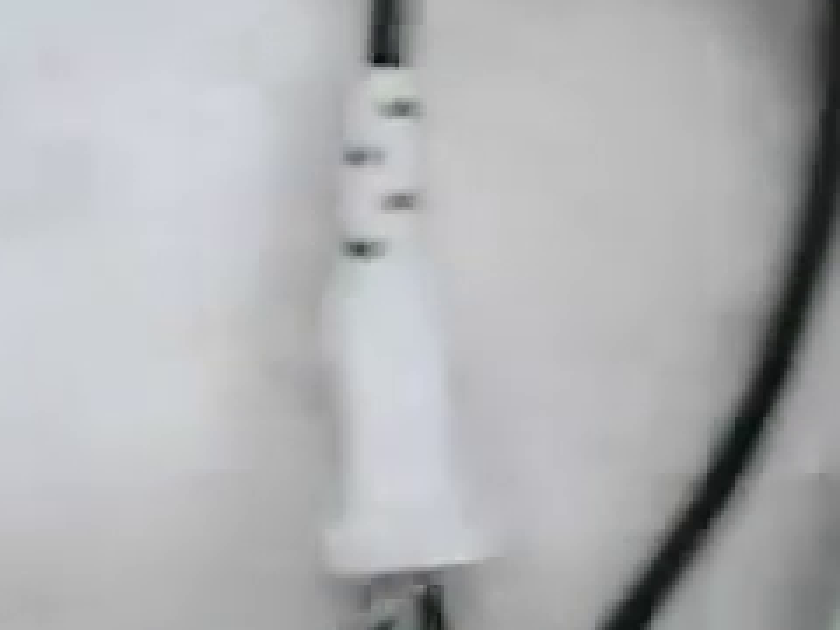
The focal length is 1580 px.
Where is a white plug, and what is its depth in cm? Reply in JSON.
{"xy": [404, 509], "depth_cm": 14.0}
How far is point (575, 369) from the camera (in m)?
0.14
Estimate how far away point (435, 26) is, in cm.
13.1
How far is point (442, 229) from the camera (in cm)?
13.5
